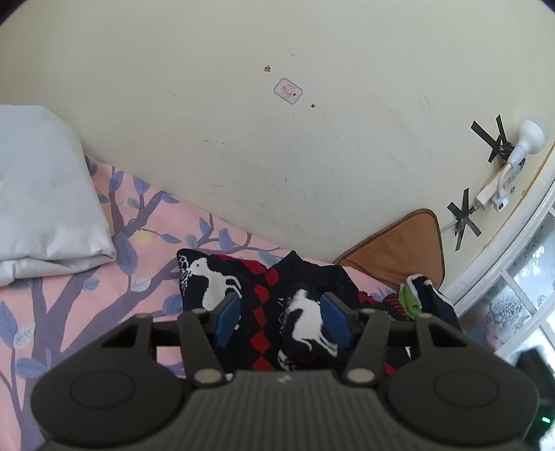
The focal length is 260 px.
Input: So how far away from us is the point at (438,110) in this picture? Reply in plain English.
Output: I'd estimate 33.4 centimetres.
Input: I need to know: is the point at (166,241) nearer the camera than the point at (73,296) is? Yes or no?
Output: No.
Input: Check which of the point at (74,234) and the point at (93,212) is farther from the camera. Reply in plain English.
Output: Probably the point at (93,212).
Input: Camera-to-point at (211,143) range? Reply in plain English.
Output: It's about 30.4 centimetres away.
